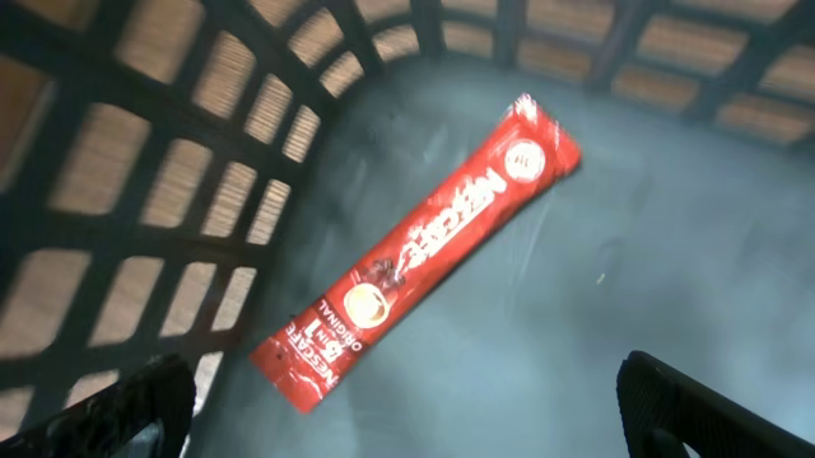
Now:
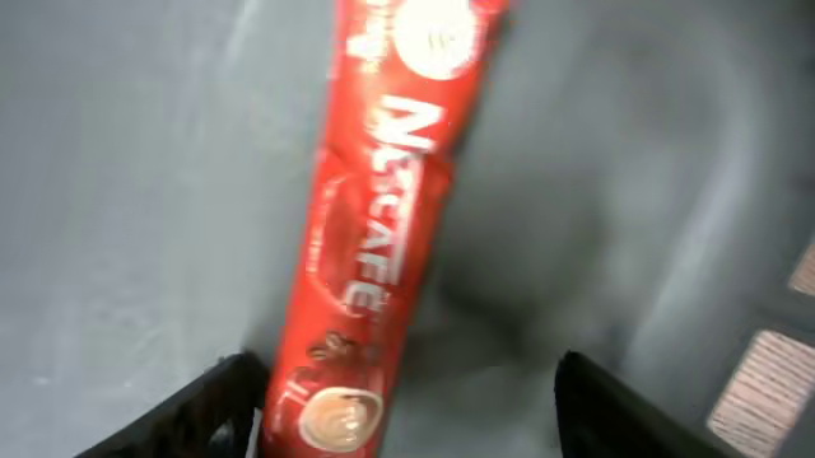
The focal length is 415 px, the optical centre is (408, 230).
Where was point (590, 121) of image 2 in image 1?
[756, 289]
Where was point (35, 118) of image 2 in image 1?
[432, 307]
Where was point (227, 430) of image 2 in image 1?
on the gripper
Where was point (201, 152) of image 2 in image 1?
[513, 320]
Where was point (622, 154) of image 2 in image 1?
[788, 310]
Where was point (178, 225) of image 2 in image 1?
[502, 361]
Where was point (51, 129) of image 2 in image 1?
[439, 311]
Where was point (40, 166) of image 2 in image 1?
[433, 330]
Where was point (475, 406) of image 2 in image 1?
out of view
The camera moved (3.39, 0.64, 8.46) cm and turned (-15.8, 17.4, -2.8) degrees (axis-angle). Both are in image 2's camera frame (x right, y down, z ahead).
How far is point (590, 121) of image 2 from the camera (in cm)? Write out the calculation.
In image 1: (756, 289)
Lens distortion: small
Corrected for the turn = (756, 289) rotated by (15.8, -17.4, 2.8) degrees = (579, 184)
Shift in y = 184 - 121 = 63 px
Pixels from centre = 184 - 230 = -46 px
Depth = (focal length * move down - pixels from centre * move ahead) / shift = (415 * 0.64 - (-46) * 8.46) / 63 = (265.6 - (-389.16)) / 63 = 654.76 / 63 = 10.4 cm
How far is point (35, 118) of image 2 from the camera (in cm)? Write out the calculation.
In image 1: (432, 307)
Lens distortion: small
Corrected for the turn = (432, 307) rotated by (15.8, -17.4, 2.8) degrees = (303, 189)
Shift in x = 303 - 35 = 268 px
Pixels from centre = 303 - 408 = -105 px
Depth = (focal length * move right - pixels from centre * move ahead) / shift = (415 * 3.39 - (-105) * 8.46) / 268 = (1406.85 - (-888.3)) / 268 = 2295.15 / 268 = 8.6 cm
